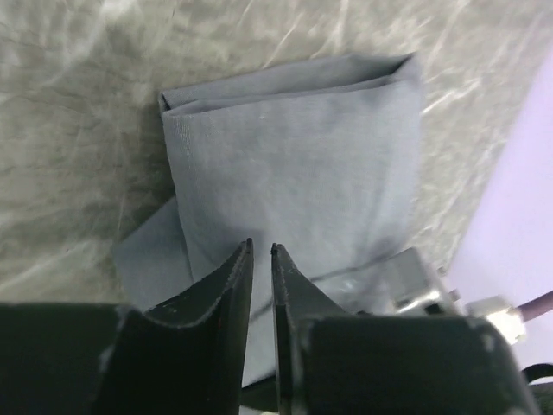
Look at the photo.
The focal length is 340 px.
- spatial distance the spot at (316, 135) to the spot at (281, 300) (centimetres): 10
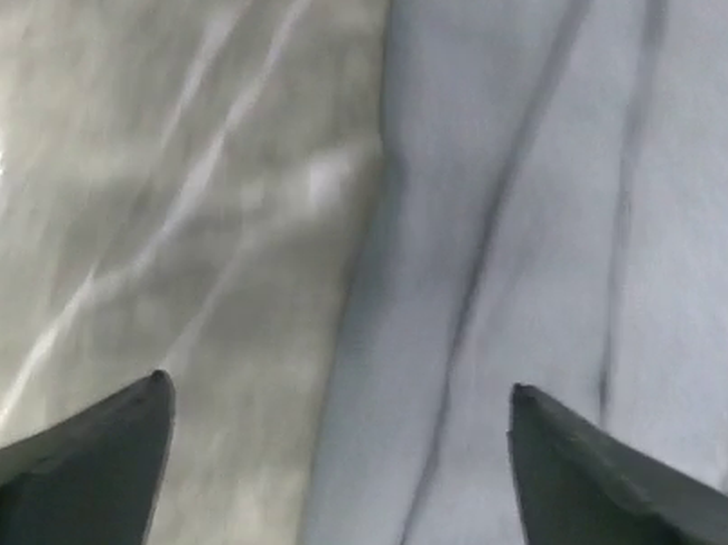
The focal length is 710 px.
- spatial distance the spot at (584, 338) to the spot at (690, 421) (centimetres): 7
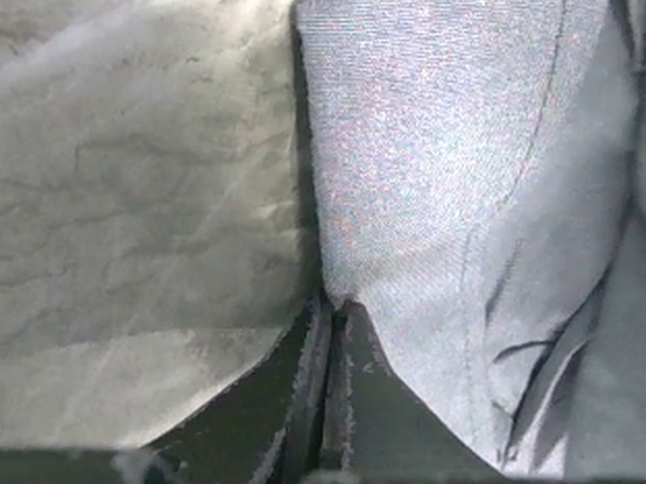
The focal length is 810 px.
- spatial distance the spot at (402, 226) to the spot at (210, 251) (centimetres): 3
